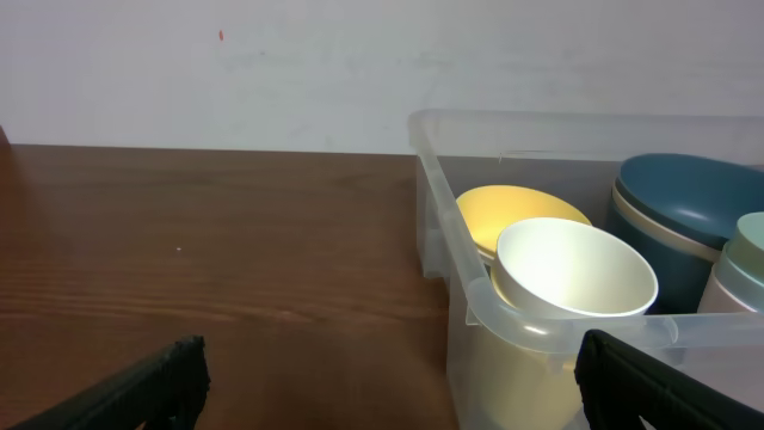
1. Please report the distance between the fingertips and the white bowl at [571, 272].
approx. 15.8 centimeters
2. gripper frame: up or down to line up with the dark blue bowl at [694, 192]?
down
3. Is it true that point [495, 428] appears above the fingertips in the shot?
no
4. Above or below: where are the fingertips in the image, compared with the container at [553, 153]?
below
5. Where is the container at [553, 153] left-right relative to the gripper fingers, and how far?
17.4 centimeters to the right
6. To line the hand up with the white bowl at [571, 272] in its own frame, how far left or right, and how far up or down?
10.4 centimeters to the right, 5.1 centimeters down
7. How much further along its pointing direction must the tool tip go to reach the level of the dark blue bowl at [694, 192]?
approx. 28.8 centimeters
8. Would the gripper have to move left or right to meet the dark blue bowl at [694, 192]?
right
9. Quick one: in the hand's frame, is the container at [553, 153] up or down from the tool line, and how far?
4.5 centimeters down
